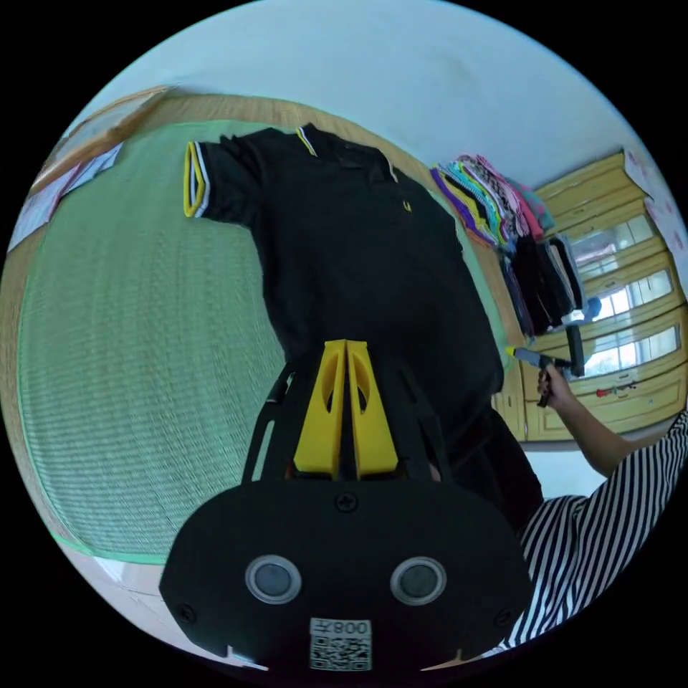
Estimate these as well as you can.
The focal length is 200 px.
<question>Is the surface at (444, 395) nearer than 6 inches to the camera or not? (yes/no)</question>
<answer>No.</answer>
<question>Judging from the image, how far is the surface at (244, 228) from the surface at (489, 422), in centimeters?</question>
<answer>53.8 centimeters.</answer>
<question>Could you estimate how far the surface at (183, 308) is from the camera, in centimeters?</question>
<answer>15.7 centimeters.</answer>
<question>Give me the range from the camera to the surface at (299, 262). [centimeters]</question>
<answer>22.6 centimeters.</answer>
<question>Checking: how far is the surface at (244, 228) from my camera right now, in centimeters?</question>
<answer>20.5 centimeters.</answer>
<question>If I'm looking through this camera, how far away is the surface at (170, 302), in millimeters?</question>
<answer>149 millimeters.</answer>
